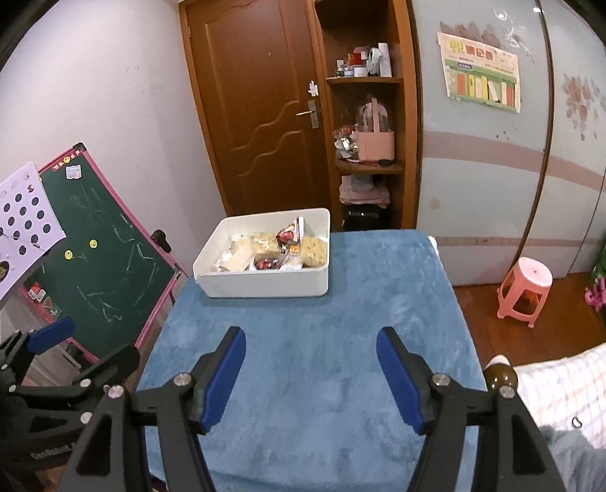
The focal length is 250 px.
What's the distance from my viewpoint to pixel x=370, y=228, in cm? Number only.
138.6

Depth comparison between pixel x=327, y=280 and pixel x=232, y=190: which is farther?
pixel x=232, y=190

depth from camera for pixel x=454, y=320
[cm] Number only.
40.2

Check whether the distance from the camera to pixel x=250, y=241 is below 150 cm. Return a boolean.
True

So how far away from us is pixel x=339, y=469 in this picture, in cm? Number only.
23.4

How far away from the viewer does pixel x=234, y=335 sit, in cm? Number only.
10.5

